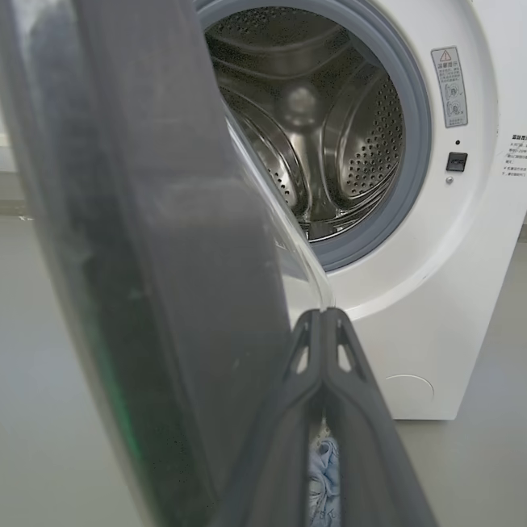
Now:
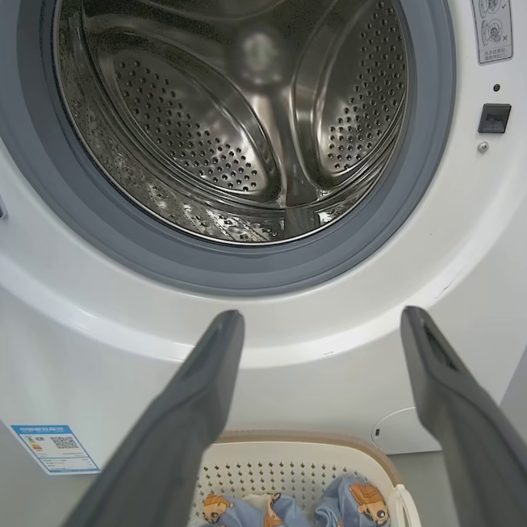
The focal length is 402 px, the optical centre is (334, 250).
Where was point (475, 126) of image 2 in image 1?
[444, 166]
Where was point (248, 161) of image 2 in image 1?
[283, 183]
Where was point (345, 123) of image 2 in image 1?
[362, 157]
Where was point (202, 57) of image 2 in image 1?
[256, 103]
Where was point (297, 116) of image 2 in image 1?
[324, 151]
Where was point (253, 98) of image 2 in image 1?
[292, 135]
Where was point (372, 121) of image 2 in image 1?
[384, 157]
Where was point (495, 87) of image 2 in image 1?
[457, 142]
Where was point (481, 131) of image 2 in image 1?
[448, 169]
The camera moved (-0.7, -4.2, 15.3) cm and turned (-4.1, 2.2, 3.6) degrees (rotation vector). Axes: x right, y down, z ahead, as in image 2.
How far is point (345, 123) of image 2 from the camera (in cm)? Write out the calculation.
Match in image 1: (362, 157)
Lens distortion: small
Without the rotation = (362, 157) rotated by (4.1, -2.2, -3.6) degrees = (340, 125)
Parallax in x = 340 - 345 = -5 px, too small to triangulate
Estimated depth ≈ 63.3 cm
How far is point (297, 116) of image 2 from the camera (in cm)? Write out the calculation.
Match in image 1: (324, 151)
Lens distortion: small
Without the rotation = (324, 151) rotated by (4.1, -2.2, -3.6) degrees = (301, 121)
Parallax in y = 121 - 116 = 5 px, too small to triangulate
Estimated depth ≈ 61.4 cm
